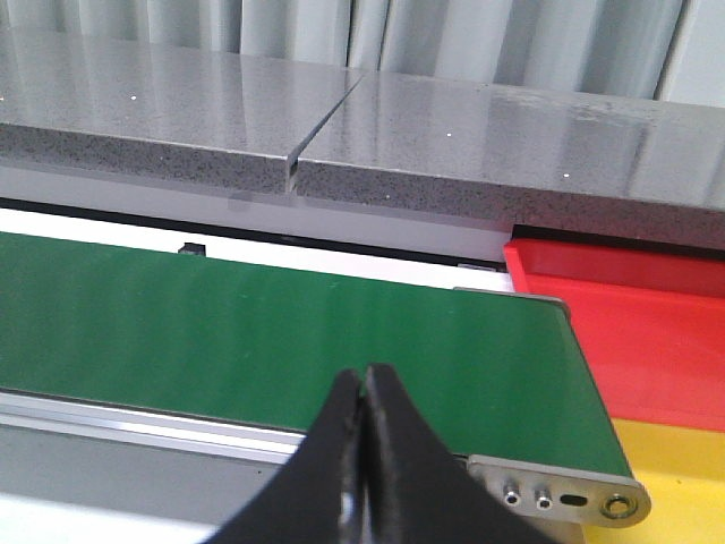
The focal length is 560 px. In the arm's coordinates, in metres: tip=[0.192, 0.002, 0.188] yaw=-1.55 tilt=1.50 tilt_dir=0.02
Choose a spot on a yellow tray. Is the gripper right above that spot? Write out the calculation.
Yellow tray: pixel (677, 461)
Where the gripper would land: below the picture
Gap right in the picture: about 0.197 m
Gap up in the picture: about 0.165 m
Picture right, in the arm's axes = (cos(yaw), sin(yaw)) = (cos(-1.55), sin(-1.55)) = (0.021, -1.000)
Picture up, in the arm's axes = (-sin(yaw), cos(yaw)) = (1.000, 0.021)
Move = gap right * picture right + gap up * picture up = 0.197 * (0.021, -1.000) + 0.165 * (1.000, 0.021) = (0.169, -0.194) m
Goal = tip + move = (0.192, 0.002) + (0.169, -0.194) = (0.361, -0.192) m
Length of the move = sqrt(0.169^2 + (-0.194)^2) = 0.257 m
Lined up (within 0.02 m)? 0.257 >= 0.02, so no
